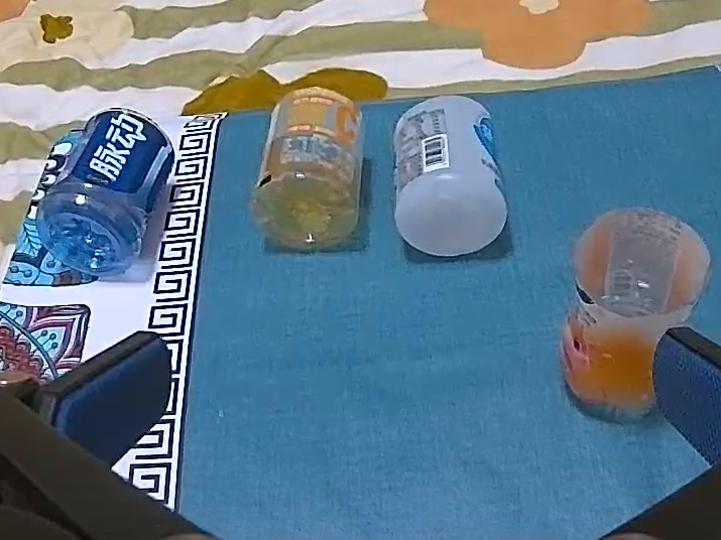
Which is horizontally closer to the image's right edge, the white bottle at (446, 165) or the blue bottle at (93, 216)? the white bottle
Looking at a see-through print of this image from the printed side, is the white bottle at (446, 165) to the left or right of the blue bottle at (93, 216)? right
